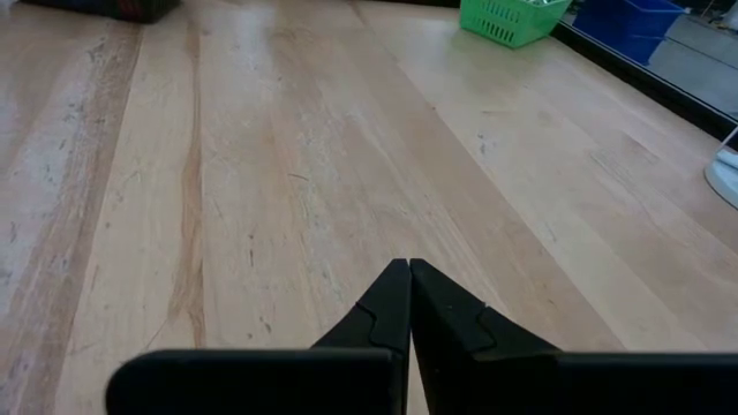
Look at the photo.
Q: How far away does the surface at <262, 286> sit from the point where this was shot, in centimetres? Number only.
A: 17.3
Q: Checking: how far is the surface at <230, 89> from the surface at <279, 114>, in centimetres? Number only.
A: 5.1
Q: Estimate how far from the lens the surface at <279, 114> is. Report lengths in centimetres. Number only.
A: 28.0
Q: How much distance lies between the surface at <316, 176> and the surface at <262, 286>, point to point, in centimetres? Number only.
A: 8.6
